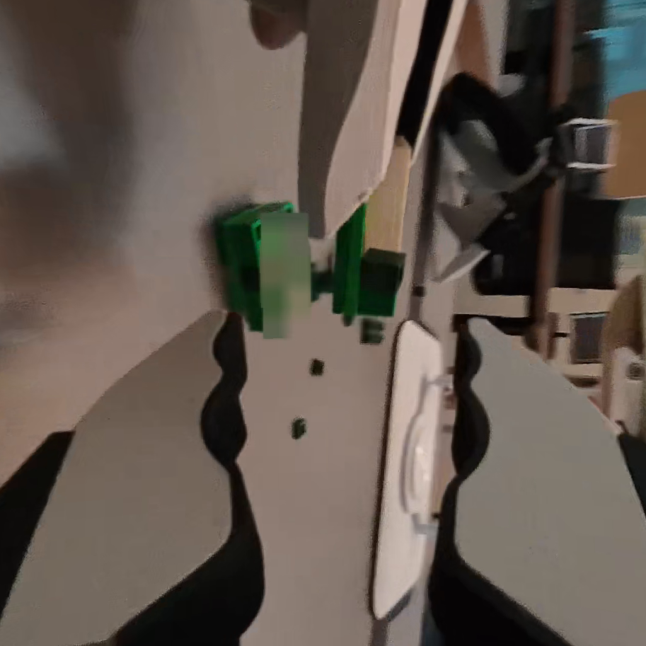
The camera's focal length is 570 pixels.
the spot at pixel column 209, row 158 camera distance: 20.0 cm
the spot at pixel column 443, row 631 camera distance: 7.4 cm
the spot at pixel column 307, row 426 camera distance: 28.1 cm
